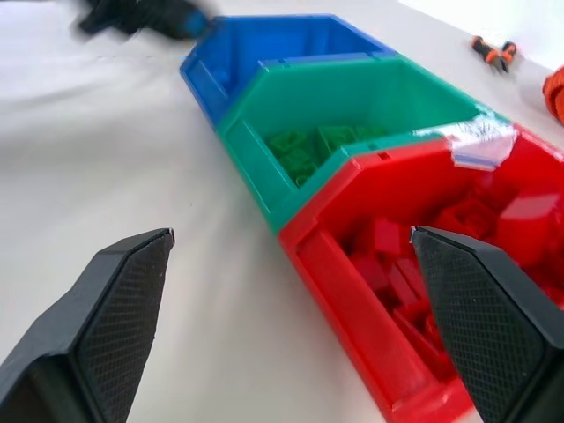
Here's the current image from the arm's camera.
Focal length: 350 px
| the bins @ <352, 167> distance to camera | 19.1 centimetres |
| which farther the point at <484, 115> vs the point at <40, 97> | the point at <40, 97> |
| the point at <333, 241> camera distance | 19.2 centimetres |
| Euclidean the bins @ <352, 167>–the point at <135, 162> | 19.1 centimetres |
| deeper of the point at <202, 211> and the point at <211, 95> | the point at <211, 95> |
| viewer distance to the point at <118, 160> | 29.3 centimetres |
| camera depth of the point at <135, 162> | 29.3 centimetres |
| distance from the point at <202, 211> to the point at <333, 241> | 11.2 centimetres |
